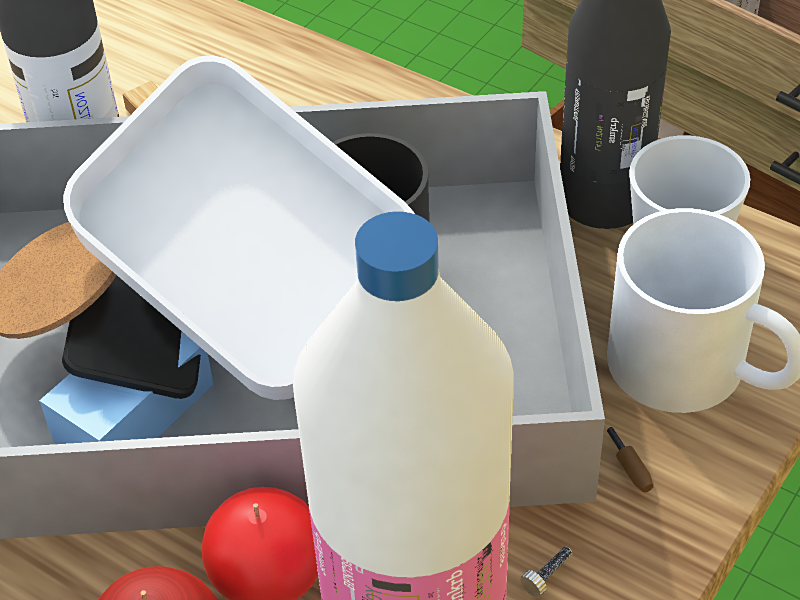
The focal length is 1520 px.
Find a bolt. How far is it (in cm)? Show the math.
Position in the image: (539, 578)
Opposite edges: (526, 590), (569, 548)
Span in the image = sqrt((569 - 526)^2 + (590 - 548)^2) = 60 px
Physical span: about 3.3 cm
Distance from the camera = focal length * physical span / span in the image = 1520 * 3.3 / 60 = 83.6 cm
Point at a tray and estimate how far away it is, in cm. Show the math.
Position in the image: (228, 217)
Opposite edges: (160, 312), (313, 127)
Span in the image = sqrt((313 - 160)^2 + (312 - 127)^2) = 240 px
Physical span: about 13.2 cm
Distance from the camera = focal length * physical span / span in the image = 1520 * 13.2 / 240 = 83.6 cm
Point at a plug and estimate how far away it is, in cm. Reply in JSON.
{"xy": [632, 463], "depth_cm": 84.4}
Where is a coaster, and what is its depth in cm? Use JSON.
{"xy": [49, 284], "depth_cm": 87.4}
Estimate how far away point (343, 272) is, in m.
0.852
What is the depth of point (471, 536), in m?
0.627
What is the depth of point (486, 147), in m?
0.984
